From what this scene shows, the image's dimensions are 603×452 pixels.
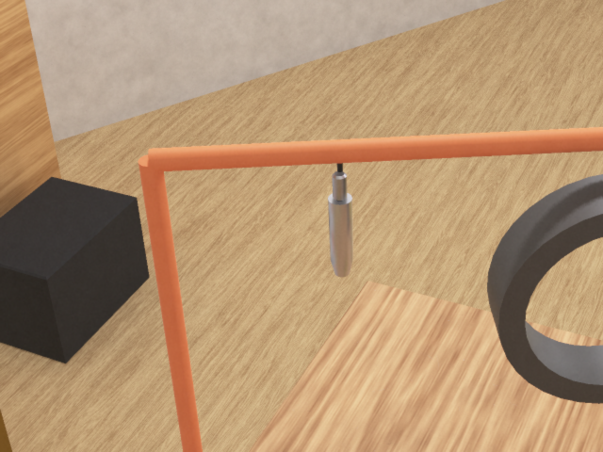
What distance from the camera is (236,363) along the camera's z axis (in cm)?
218.9

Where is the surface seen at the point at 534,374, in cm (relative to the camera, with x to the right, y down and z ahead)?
(9.3, 5.9, 41.8)

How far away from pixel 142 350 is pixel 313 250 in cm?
49.9

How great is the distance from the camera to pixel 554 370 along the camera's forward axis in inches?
16.51

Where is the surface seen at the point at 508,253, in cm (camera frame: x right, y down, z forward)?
(7.9, 1.1, 40.0)

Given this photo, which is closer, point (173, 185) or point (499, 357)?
point (499, 357)

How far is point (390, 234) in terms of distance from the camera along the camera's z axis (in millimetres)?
2550

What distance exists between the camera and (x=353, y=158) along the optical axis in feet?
1.262

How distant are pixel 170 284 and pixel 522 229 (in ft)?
0.455

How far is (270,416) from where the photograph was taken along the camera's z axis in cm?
205.6

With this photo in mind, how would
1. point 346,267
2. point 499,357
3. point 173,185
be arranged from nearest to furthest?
point 346,267 → point 499,357 → point 173,185

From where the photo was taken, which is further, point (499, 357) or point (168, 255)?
point (499, 357)

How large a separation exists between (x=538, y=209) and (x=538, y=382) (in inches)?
2.88

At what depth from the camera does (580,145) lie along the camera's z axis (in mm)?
383

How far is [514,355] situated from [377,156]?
9.9cm

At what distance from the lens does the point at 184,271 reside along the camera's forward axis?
2.461 metres

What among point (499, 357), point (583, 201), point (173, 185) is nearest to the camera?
point (583, 201)

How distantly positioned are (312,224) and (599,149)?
7.267ft

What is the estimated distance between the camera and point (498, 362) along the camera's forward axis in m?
0.798

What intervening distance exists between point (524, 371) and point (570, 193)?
0.247ft

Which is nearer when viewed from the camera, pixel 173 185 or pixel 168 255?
pixel 168 255

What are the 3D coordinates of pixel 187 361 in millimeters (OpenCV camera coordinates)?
(-48, 57, 441)

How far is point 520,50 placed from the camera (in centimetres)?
335.7
